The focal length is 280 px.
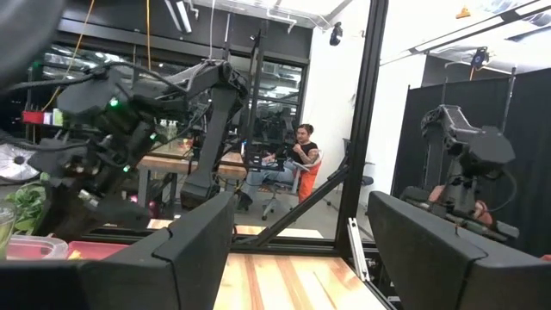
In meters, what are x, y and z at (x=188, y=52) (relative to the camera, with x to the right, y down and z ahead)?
(-1.239, -1.465, 3.852)

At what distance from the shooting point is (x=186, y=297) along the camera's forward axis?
6.5 cm

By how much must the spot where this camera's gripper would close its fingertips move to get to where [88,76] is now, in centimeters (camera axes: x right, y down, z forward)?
(-24.3, -12.0, 23.1)

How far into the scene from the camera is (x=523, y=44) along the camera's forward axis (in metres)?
3.40

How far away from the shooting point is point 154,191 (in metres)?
2.34

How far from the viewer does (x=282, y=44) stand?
419.5cm

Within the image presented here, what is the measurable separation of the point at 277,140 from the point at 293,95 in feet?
6.49

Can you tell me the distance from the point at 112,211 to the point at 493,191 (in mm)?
2342

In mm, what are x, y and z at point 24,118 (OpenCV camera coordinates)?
(-3159, -491, 3444)

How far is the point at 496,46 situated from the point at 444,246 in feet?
15.74

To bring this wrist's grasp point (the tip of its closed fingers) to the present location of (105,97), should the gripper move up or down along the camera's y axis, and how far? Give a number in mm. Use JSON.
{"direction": "up", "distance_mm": 93}

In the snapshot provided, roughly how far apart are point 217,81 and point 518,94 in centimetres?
222.5

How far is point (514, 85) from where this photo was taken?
193.8 cm

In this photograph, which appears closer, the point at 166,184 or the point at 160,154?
the point at 160,154

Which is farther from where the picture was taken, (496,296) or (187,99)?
(187,99)

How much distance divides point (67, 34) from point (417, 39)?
448.9cm

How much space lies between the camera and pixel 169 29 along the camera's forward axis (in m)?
3.77

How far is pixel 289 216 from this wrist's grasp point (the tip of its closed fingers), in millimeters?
582

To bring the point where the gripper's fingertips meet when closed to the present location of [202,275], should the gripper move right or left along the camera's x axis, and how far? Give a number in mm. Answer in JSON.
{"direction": "left", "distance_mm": 30}

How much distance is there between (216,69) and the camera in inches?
23.34

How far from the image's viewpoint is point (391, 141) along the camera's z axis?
143.94 inches

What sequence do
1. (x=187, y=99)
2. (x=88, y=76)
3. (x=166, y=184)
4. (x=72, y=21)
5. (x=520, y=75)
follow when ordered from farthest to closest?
(x=72, y=21)
(x=166, y=184)
(x=520, y=75)
(x=187, y=99)
(x=88, y=76)

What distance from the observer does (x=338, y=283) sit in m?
0.59

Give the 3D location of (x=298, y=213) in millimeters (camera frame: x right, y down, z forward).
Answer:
(51, 134, 677)

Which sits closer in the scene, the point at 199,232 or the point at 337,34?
the point at 199,232

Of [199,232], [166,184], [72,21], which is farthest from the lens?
[72,21]

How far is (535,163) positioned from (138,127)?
7.434 feet
